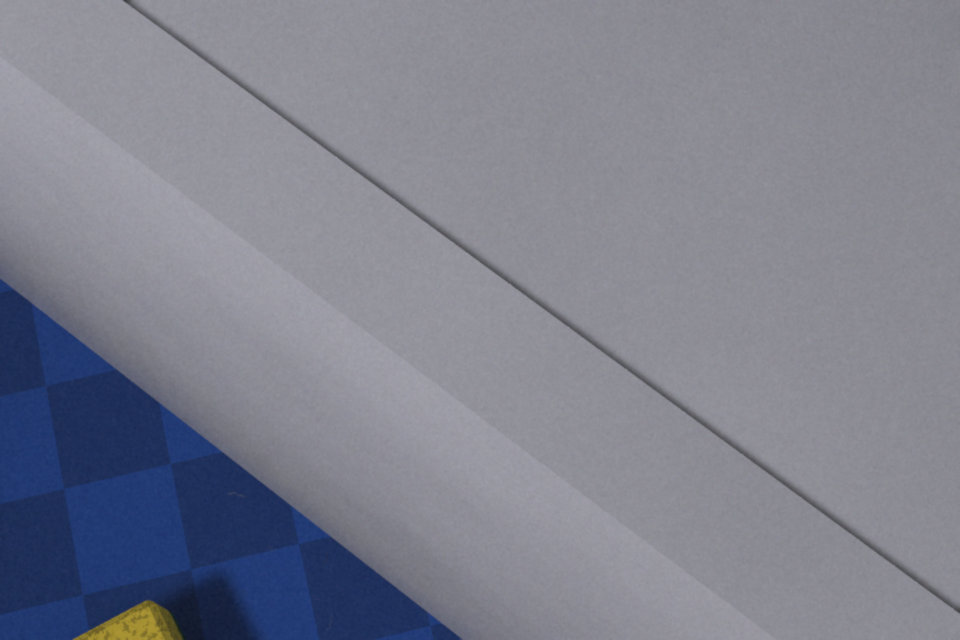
How far does the camera sit from the surface at (x=169, y=324)? Use a full sentence.

From the viewpoint of this photo, the surface at (x=169, y=324) is 34.0 cm away.

How far does the camera sit from the surface at (x=474, y=292)? Use a full sentence.

The distance from the camera to the surface at (x=474, y=292) is 20.5 cm.

Depth to the surface at (x=582, y=456), please. Use a full sentence.

The photo places the surface at (x=582, y=456) at a depth of 19.9 cm.

What distance is the surface at (x=213, y=406) from the camera at? Use a full sentence.

In this image, the depth of the surface at (x=213, y=406) is roughly 43.0 cm.

Roughly how much farther back than the surface at (x=818, y=224) is the surface at (x=214, y=431)? Use a full sentence.

The depth of the surface at (x=214, y=431) exceeds that of the surface at (x=818, y=224) by 29.2 cm.

